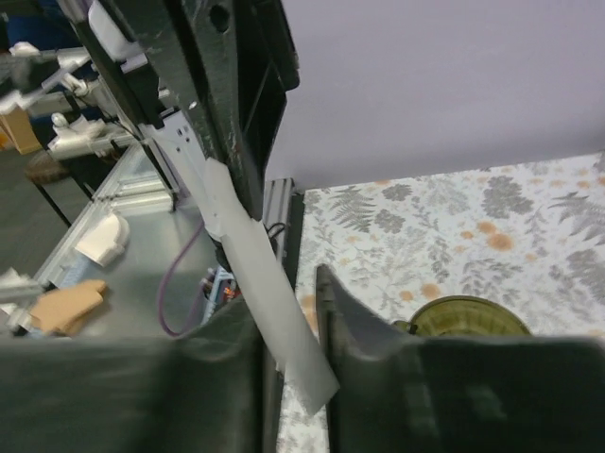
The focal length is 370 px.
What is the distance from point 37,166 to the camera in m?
1.61

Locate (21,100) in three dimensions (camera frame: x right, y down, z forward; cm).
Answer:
(-47.6, -21.7, 62.3)

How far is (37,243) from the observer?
7.979 feet

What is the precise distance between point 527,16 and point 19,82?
89.3 centimetres

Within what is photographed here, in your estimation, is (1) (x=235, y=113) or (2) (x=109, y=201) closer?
(1) (x=235, y=113)

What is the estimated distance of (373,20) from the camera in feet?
2.17

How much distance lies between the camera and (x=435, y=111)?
30.44 inches

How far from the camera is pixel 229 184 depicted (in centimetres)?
14.9

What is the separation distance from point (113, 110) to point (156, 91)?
0.40m

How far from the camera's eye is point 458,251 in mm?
642

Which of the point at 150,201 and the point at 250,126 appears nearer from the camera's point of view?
the point at 250,126

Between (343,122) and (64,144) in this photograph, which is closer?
(343,122)

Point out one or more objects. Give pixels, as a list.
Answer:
- filter (269,293)

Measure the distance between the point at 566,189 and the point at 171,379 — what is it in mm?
837

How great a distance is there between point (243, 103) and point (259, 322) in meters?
0.11

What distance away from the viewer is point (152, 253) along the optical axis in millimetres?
818

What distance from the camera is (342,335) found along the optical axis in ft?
0.26

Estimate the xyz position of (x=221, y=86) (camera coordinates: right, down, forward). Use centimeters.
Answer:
(-3.2, -5.6, 14.7)
